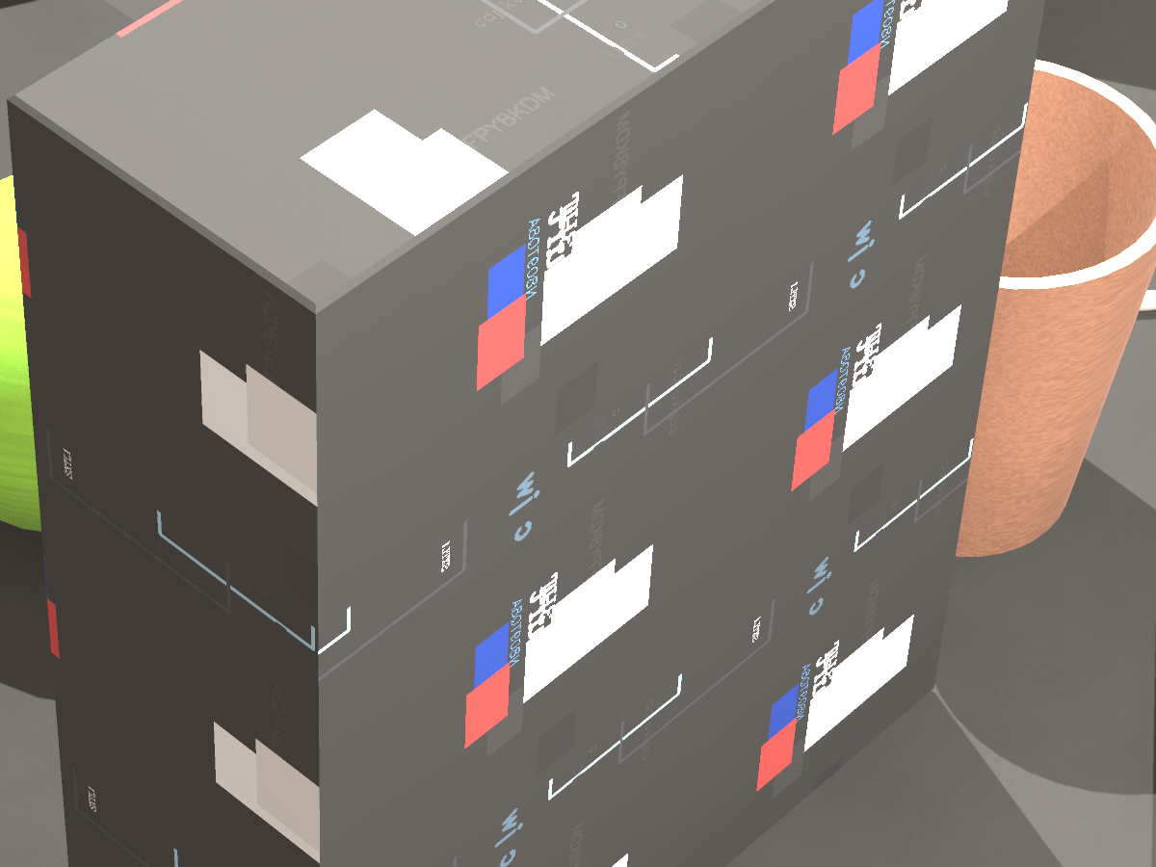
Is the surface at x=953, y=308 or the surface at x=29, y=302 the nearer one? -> surface at x=29, y=302
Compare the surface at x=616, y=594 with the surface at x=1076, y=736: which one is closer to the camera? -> surface at x=616, y=594
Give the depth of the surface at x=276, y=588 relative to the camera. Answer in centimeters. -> 55.4
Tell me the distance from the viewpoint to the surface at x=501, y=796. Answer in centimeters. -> 62.4
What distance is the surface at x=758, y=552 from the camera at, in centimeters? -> 65.0
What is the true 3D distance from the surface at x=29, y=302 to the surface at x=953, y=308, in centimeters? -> 17.2
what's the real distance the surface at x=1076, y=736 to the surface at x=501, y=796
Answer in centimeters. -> 15.4
